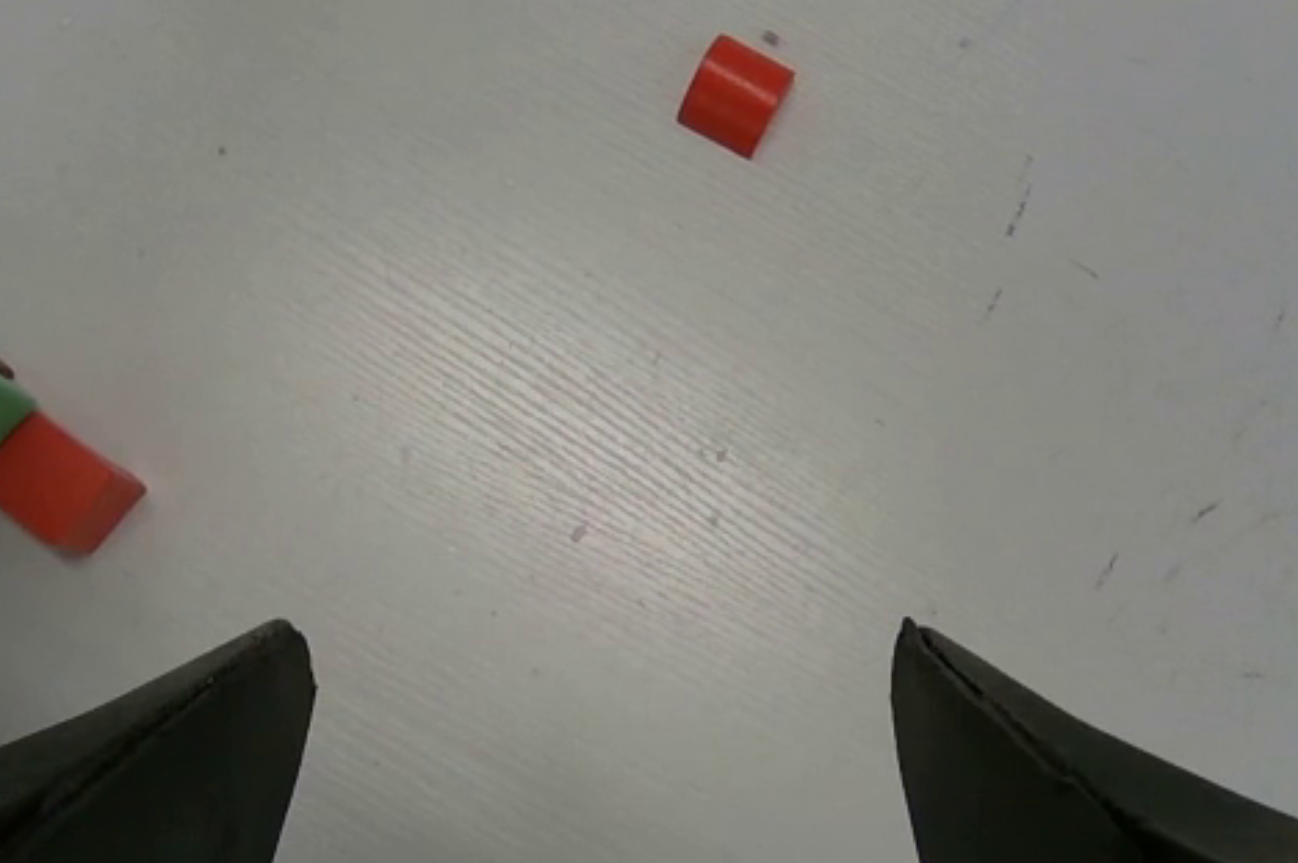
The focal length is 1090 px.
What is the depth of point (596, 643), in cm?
36.9
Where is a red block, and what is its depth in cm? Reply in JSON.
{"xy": [40, 477], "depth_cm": 33.5}
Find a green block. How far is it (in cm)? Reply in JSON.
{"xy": [1, 402], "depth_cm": 32.0}
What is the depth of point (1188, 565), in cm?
38.7
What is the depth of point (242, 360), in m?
0.37
